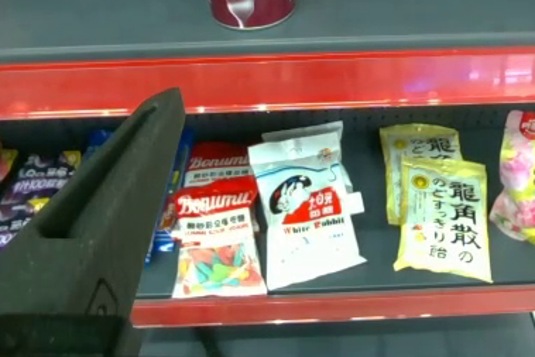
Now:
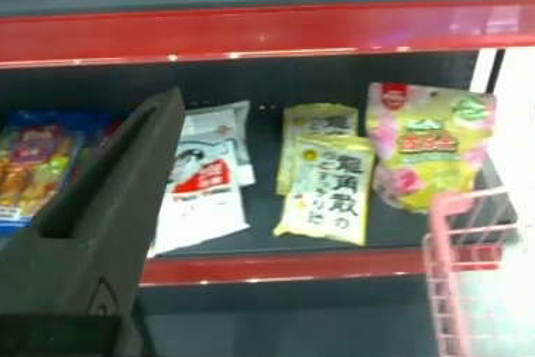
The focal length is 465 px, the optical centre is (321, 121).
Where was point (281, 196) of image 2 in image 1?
[394, 227]
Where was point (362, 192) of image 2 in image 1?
[481, 223]
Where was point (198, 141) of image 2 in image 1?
[302, 167]
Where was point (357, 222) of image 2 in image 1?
[482, 255]
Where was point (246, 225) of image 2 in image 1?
[362, 258]
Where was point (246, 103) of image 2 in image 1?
[339, 124]
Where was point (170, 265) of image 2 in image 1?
[284, 303]
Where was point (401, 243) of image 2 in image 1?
[529, 279]
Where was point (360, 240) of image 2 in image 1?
[487, 276]
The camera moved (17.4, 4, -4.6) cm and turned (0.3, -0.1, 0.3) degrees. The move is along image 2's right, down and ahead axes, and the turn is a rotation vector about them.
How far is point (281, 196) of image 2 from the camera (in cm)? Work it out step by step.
In image 1: (394, 227)
Lens distortion: small
With the camera's turn undone = (394, 227) rotated by (-0.3, 0.1, -0.3) degrees = (395, 229)
Parallax in x = 395 − 281 = 114 px
Pixels from centre = 395 − 321 = 74 px
Depth = (focal length × move right − pixels from centre × move ahead) ÷ parallax = (465 × 17.4 − 74 × (-4.6)) ÷ 114 = (8091 − (-340.4)) ÷ 114 = 8431.4 ÷ 114 = 74.0 cm
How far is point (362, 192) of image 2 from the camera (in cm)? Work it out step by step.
In image 1: (481, 223)
Lens distortion: small
With the camera's turn undone = (481, 223) rotated by (-0.3, 0.1, -0.3) degrees = (483, 225)
Parallax in x = 483 − 362 = 121 px
Pixels from centre = 483 − 321 = 162 px
Depth = (focal length × move right − pixels from centre × move ahead) ÷ parallax = (465 × 17.4 − 162 × (-4.6)) ÷ 121 = (8091 − (-745.2)) ÷ 121 = 8836.2 ÷ 121 = 73.0 cm
